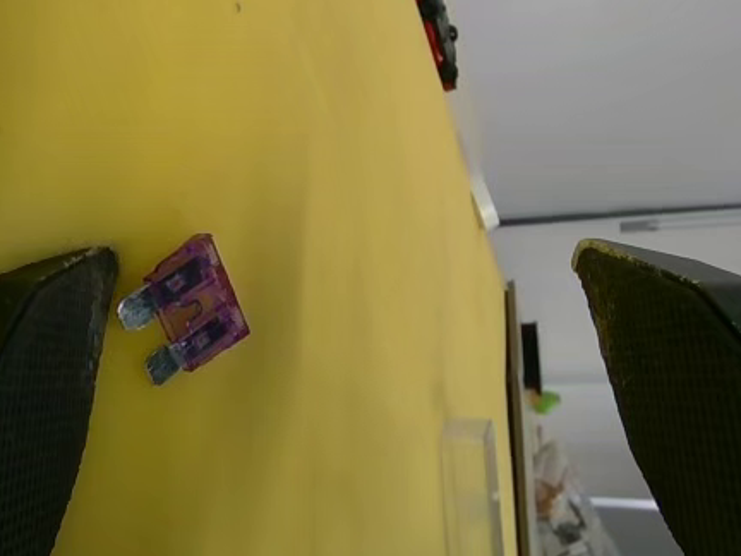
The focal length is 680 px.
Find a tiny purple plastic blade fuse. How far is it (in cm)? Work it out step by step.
Position in the image: (187, 308)
Edge pixels: (158, 264), (210, 359)
Size in pixels = √((210 − 158)² + (359 − 264)²) = 108 px
Actual size ≈ 1.7 cm
Depth = focal length × actual size ÷ size in pixels = 680 × 1.7 ÷ 108 = 10.7 cm
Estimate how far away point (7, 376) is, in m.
0.064
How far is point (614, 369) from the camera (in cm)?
8.9
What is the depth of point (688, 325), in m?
0.073
